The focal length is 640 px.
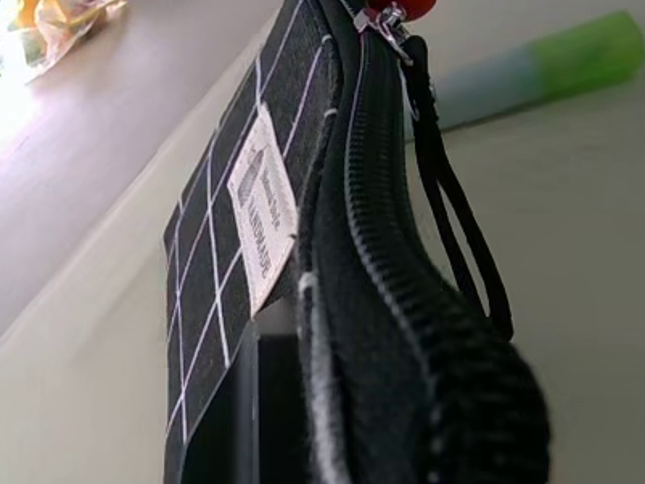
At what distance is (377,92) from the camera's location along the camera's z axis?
10.3cm

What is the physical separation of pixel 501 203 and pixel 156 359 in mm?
110

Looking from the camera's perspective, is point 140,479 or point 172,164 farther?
point 172,164

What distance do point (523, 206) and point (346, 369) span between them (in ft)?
0.41

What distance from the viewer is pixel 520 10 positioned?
278 mm

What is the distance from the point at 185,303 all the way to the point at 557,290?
0.321 ft

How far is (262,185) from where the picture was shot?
0.467 feet

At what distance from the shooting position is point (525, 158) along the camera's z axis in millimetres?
202

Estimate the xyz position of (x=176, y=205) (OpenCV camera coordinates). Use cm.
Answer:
(-5.4, -1.4, 23.3)

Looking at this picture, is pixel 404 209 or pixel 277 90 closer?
pixel 404 209

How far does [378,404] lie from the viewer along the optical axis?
0.07 meters

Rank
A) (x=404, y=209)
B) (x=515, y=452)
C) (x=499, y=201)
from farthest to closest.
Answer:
(x=499, y=201) → (x=404, y=209) → (x=515, y=452)

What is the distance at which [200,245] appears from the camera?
7.05 inches

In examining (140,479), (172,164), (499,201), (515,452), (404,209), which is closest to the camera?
(515,452)

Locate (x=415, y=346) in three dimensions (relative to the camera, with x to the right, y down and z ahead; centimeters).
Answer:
(0.9, 1.1, 6.6)

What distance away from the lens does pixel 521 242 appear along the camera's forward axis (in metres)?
0.17

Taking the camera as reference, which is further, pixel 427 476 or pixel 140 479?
pixel 140 479

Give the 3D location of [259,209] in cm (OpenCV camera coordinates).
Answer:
(-1.4, -0.7, 14.1)

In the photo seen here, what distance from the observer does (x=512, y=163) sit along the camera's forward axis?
0.662 feet

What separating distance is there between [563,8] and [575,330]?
16.8 cm

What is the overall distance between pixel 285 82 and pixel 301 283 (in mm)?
75

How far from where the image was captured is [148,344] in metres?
0.19
